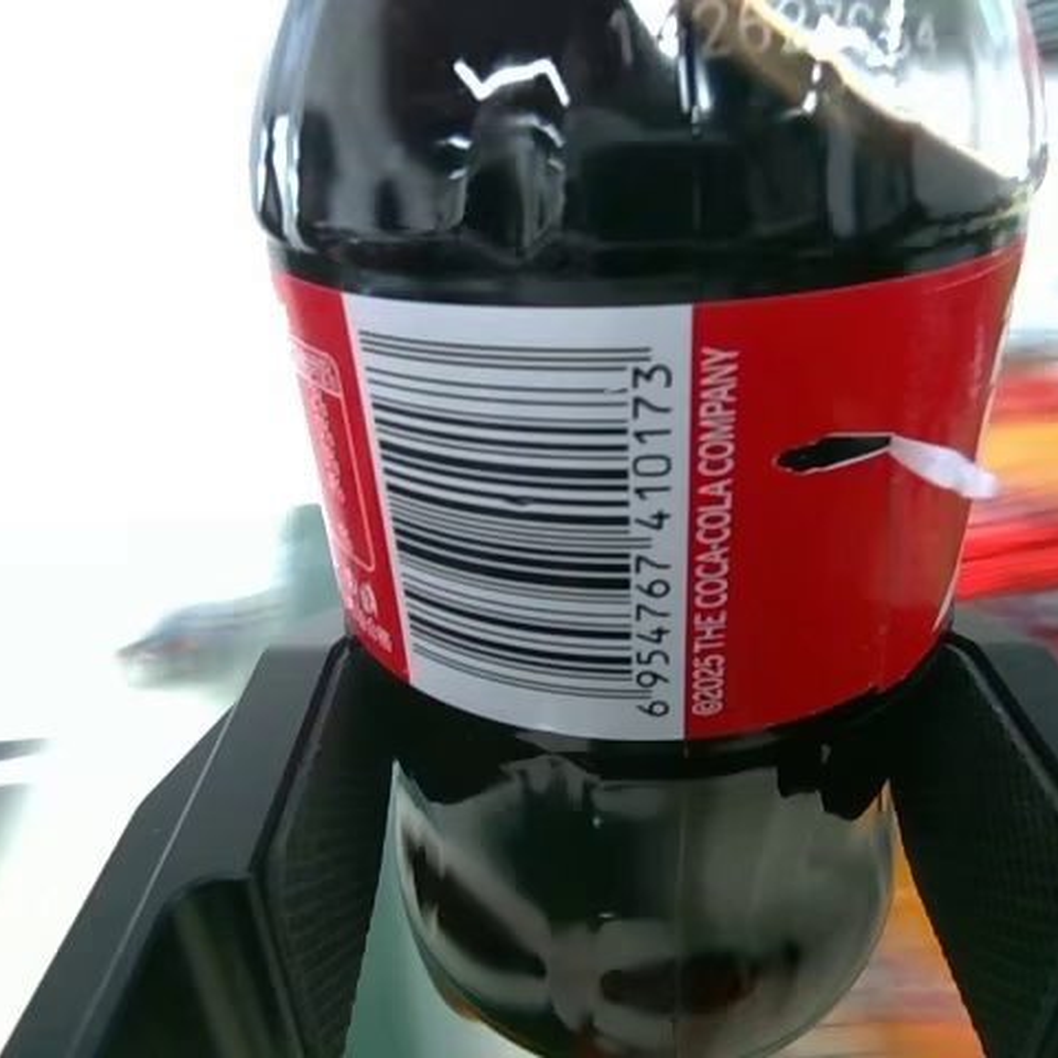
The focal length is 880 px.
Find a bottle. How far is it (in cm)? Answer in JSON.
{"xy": [646, 743], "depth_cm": 6.6}
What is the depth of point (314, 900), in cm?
6.6
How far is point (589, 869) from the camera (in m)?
0.073
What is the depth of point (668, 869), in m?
0.072
